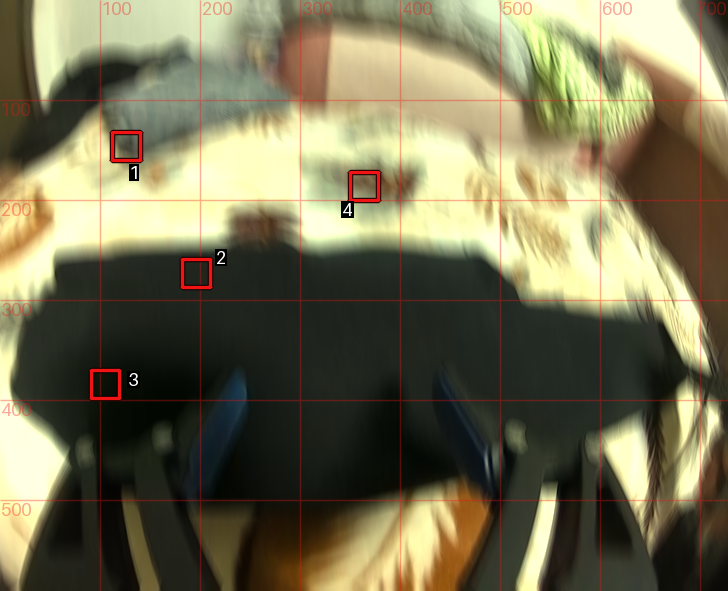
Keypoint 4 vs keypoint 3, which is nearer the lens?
keypoint 3

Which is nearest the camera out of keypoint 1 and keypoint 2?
keypoint 2

